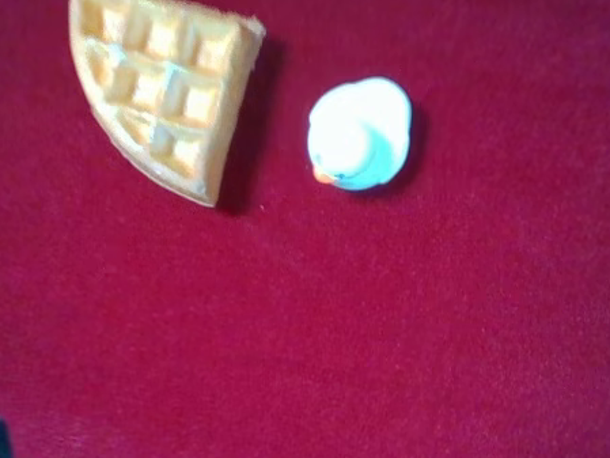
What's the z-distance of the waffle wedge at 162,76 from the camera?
359 millimetres
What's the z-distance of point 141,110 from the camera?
355 millimetres
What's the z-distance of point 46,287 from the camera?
389 millimetres
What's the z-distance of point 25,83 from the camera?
391 millimetres
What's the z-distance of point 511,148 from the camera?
383 millimetres
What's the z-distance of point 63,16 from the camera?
391 millimetres
